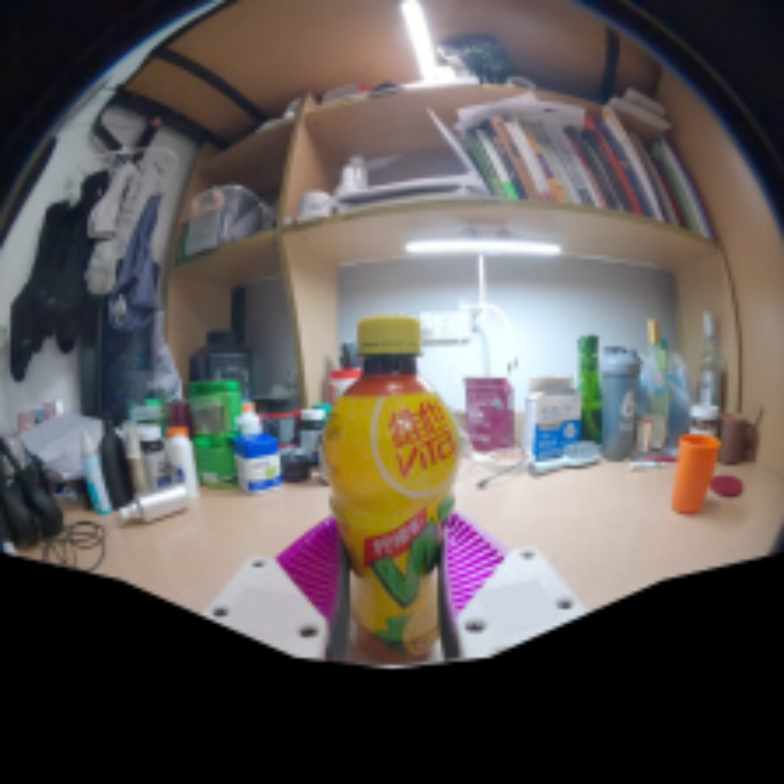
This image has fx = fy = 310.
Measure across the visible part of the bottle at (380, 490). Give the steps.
Physical span ≈ 4.2 cm
Edge pixels: (330, 490), (449, 490)
Span in the image = 449 − 330 = 119 px
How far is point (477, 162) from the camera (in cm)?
49.1
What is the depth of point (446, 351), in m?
0.825
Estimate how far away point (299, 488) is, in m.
0.464
